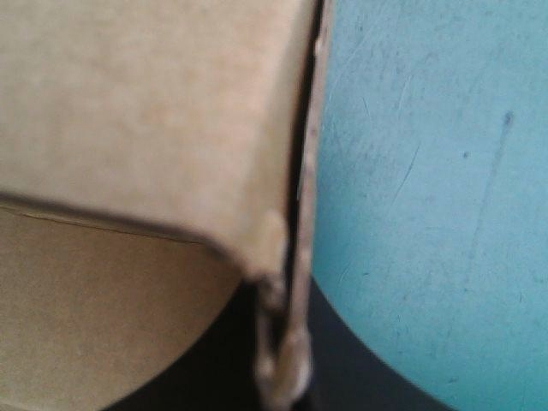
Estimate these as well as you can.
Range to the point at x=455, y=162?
0.291 m

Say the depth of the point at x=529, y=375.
0.283 m

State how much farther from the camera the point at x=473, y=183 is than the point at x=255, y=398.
0.224 m

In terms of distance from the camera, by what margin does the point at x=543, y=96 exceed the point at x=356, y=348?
0.209 m

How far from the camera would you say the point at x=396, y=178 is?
0.295 m

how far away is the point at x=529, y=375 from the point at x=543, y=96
0.187 m

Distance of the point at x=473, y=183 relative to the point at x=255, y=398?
0.266 m

